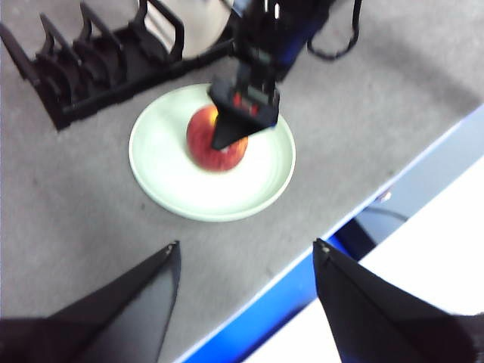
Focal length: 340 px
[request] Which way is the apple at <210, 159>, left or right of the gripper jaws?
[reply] left
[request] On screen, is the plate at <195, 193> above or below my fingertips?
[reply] above
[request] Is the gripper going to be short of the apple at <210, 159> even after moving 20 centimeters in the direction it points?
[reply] yes
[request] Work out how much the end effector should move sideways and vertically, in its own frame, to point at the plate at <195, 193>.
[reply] 6.1 centimeters to the left and 8.1 centimeters down
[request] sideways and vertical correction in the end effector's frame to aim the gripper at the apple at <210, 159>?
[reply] 4.2 centimeters to the left and 4.0 centimeters down
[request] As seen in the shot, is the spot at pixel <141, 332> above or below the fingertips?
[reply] below
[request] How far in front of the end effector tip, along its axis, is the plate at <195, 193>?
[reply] about 25.7 centimeters
